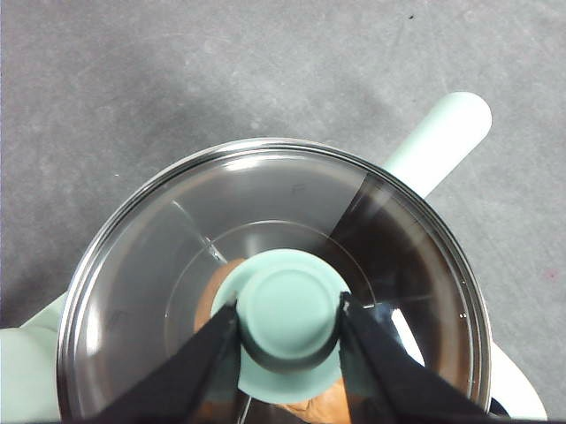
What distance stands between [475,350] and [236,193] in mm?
113

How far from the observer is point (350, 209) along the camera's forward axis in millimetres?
179

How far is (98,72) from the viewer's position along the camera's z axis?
0.341 meters

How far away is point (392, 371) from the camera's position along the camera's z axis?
79 mm

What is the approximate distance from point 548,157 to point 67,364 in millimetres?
380

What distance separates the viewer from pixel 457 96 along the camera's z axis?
22.3 centimetres

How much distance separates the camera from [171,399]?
0.239 ft

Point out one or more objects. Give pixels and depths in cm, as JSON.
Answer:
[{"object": "small mint-green knob", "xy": [289, 309], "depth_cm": 10.9}]

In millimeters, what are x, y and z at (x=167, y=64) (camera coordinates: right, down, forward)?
(-106, -129, 348)

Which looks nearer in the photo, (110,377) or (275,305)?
(275,305)

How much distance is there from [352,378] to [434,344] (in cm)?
7.6

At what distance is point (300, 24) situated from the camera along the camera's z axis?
14.62 inches

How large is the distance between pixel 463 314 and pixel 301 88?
0.251 meters

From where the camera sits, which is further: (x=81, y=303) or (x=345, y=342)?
(x=81, y=303)

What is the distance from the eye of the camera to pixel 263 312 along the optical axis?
0.108 m

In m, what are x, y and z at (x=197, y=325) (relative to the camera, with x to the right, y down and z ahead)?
(-0.039, 0.048, 0.169)

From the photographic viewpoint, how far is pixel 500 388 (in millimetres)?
233

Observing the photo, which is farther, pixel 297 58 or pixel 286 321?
pixel 297 58
